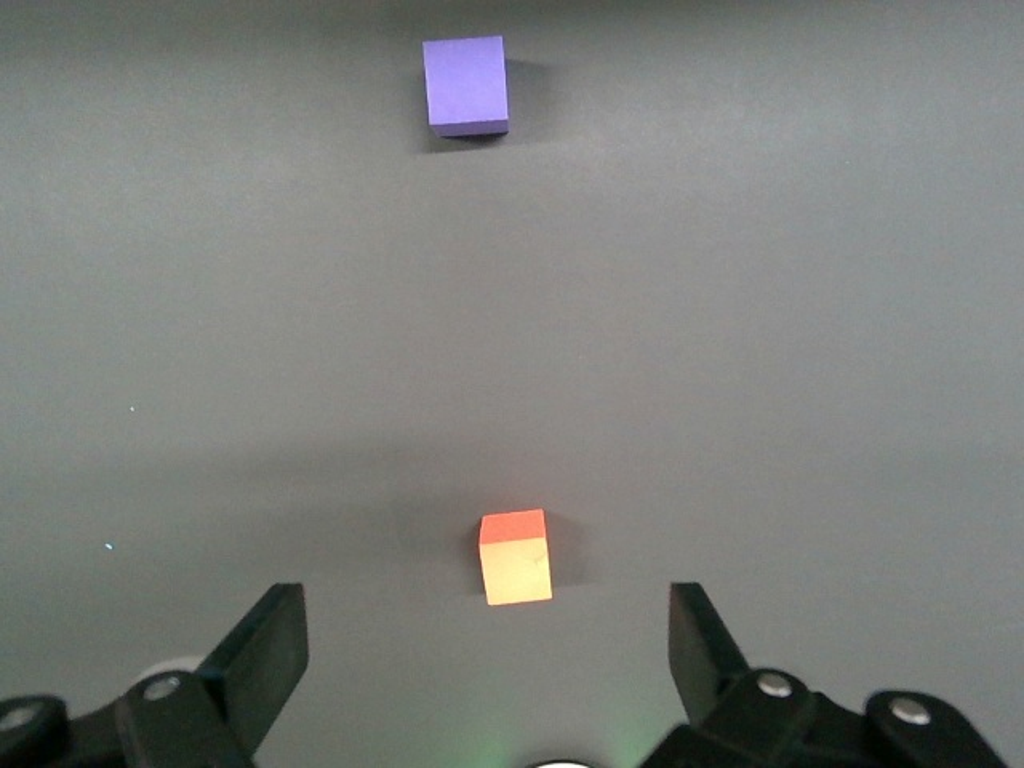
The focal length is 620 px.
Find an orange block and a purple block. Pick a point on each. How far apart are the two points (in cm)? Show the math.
Orange block: pixel (514, 536), depth ≈ 57.0 cm
Purple block: pixel (468, 96), depth ≈ 47.3 cm
Offset across the image ≈ 36.3 cm
Depth offset = 57.0 − 47.3 = 9.7 cm
Distance = √(offset across the image² + depth offset²) = √(36.3² + 9.7²) = 37.6 cm
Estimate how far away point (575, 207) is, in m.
0.547
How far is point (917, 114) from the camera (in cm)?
52.9
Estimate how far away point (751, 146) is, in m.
0.535
